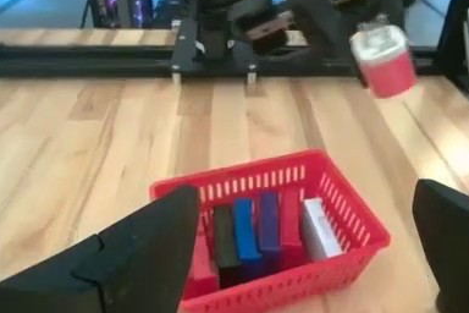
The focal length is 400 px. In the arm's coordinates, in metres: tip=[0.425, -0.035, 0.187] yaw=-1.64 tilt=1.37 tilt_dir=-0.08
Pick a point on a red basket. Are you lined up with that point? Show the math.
Red basket: at (303, 171)
Where the gripper would land if it went straight down: below the picture
Offset right in the picture ≈ 0.022 m
Offset up in the picture ≈ 0.200 m
Picture right, in the arm's axes = (cos(yaw), sin(yaw)) = (cos(-1.64), sin(-1.64)) = (-0.069, -0.998)
Picture up, in the arm's axes = (-sin(yaw), cos(yaw)) = (0.998, -0.069)
Move = offset right × picture right + offset up × picture up = 0.022 × (-0.069, -0.998) + 0.200 × (0.998, -0.069) = (0.198, -0.036) m
Target = tip + move = (0.425, -0.035) + (0.198, -0.036) = (0.623, -0.071) m
Distance to move = √(0.198² + (-0.036)²) = 0.201 m
Lined up (within 0.02 m)? 0.201 ≥ 0.02, so no
